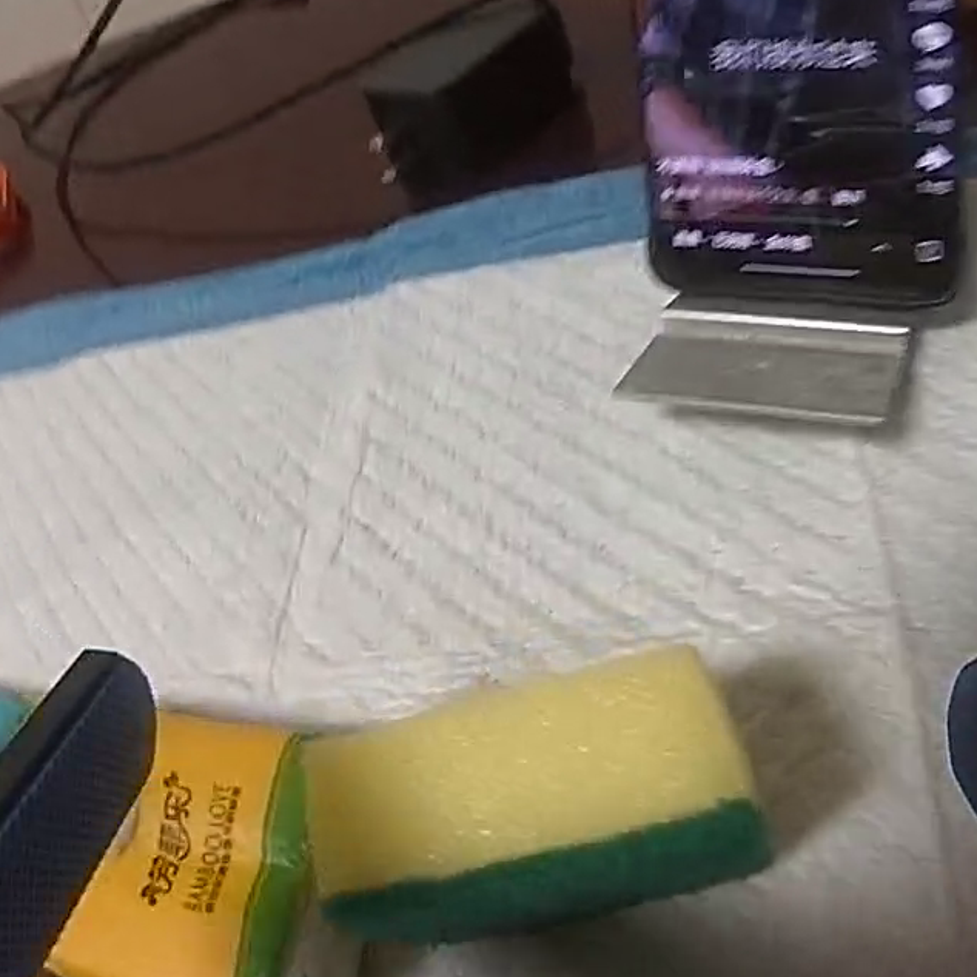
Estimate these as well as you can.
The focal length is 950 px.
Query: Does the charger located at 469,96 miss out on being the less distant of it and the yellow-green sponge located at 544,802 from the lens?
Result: yes
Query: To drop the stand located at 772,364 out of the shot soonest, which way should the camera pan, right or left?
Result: left
